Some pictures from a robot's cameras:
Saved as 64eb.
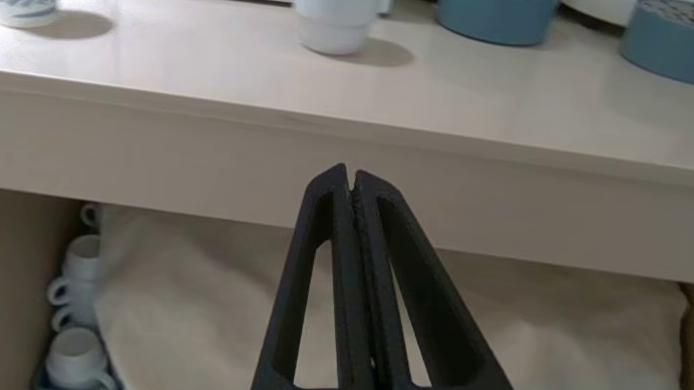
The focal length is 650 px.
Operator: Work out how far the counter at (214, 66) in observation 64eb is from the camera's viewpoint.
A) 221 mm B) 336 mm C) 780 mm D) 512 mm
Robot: D) 512 mm
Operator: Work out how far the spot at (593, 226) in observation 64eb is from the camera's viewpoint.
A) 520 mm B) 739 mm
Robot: A) 520 mm
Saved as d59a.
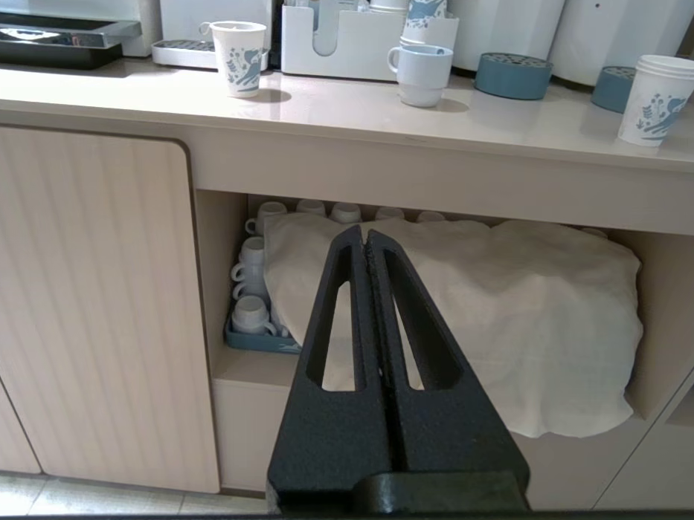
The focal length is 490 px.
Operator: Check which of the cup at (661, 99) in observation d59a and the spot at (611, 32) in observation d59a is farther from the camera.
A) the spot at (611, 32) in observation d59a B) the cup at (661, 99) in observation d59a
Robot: A) the spot at (611, 32) in observation d59a
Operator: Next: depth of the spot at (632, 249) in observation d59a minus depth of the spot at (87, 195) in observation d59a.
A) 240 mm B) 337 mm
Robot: B) 337 mm
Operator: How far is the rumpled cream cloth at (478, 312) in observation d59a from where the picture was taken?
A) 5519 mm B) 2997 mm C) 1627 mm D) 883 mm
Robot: D) 883 mm
